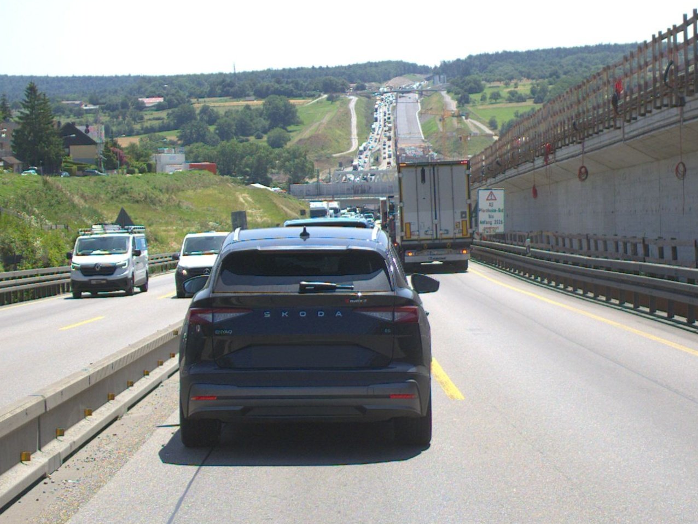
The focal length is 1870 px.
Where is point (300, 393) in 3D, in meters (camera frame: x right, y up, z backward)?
(-0.32, -0.86, -12.39)

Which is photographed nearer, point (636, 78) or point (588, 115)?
point (636, 78)

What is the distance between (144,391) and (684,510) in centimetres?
783

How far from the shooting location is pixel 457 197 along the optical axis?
2635 inches

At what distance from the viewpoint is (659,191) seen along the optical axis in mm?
57361

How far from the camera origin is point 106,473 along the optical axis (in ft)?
40.5

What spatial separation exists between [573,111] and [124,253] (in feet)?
69.2

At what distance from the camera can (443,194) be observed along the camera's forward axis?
2635 inches

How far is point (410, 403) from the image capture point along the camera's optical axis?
1253 cm

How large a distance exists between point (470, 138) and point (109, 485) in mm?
55712

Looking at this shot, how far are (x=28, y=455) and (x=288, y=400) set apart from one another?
1.92 m

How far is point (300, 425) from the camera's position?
1260 cm

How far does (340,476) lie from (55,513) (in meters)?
2.21

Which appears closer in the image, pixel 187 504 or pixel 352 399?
pixel 187 504

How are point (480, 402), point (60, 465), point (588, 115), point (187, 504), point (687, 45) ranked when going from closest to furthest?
point (187, 504)
point (60, 465)
point (480, 402)
point (687, 45)
point (588, 115)

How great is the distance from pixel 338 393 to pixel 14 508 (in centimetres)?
273

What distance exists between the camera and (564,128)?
74.2 meters

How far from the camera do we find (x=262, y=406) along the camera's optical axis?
490 inches

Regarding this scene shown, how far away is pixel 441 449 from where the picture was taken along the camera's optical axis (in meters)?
13.1

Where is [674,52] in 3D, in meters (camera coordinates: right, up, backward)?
(8.15, 5.19, -46.78)

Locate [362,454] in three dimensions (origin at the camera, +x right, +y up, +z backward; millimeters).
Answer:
(97, -1340, -13181)

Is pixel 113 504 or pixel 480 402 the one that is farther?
pixel 480 402

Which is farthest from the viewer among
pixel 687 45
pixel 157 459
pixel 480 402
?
pixel 687 45
